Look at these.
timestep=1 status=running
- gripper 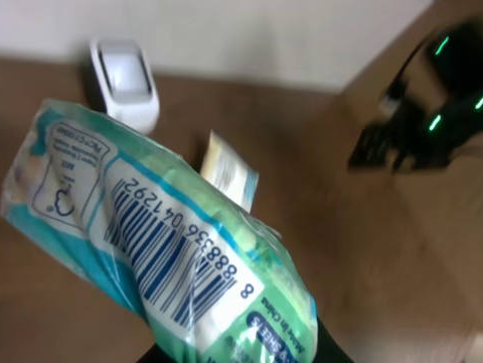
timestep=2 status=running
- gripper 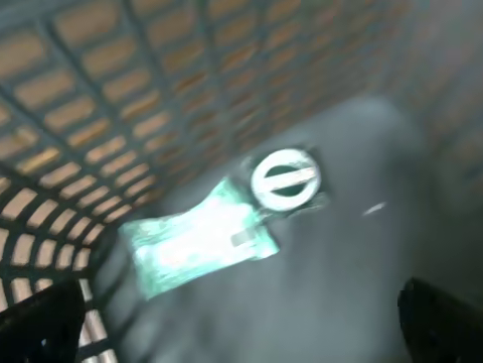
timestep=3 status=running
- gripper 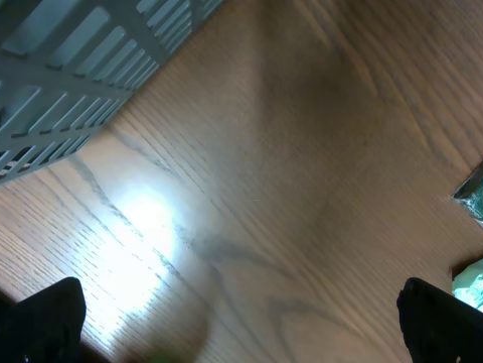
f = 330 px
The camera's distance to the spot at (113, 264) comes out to 12.4 inches.
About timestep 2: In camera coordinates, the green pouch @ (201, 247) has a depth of 11.4 inches.
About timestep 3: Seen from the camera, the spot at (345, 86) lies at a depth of 11.9 inches.
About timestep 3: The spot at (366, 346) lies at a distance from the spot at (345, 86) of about 10.5 inches.
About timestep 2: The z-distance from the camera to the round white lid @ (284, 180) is 12.1 inches.
